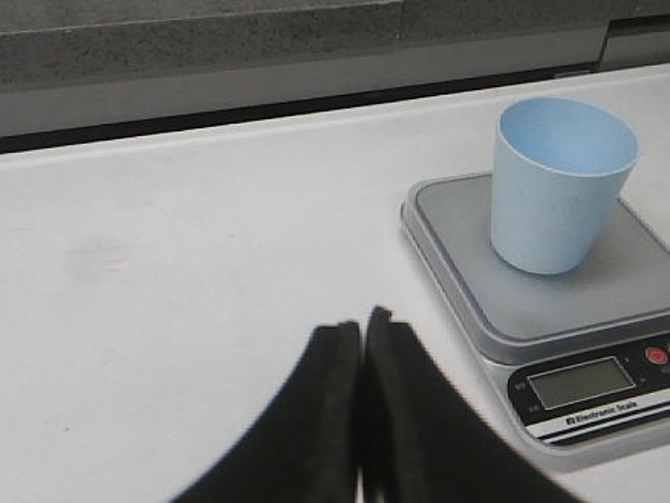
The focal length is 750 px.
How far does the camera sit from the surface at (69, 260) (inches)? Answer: 19 in.
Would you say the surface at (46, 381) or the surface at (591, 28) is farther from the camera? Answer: The surface at (591, 28).
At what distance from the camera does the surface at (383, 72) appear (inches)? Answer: 25 in.
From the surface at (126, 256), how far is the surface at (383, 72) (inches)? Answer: 11 in.
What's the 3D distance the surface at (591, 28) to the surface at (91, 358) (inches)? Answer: 20 in.
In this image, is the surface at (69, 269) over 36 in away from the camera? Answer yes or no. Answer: No.
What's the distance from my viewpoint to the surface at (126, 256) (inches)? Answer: 19 in.
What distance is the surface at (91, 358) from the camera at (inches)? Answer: 17 in.
